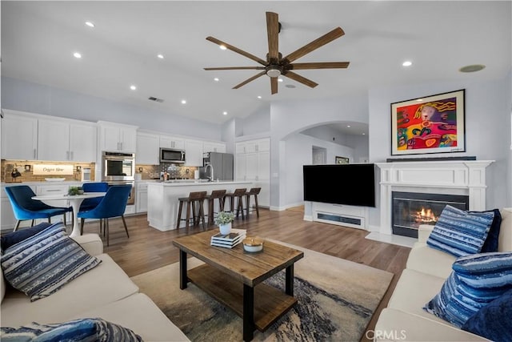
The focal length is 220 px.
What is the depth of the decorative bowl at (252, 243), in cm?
191.5
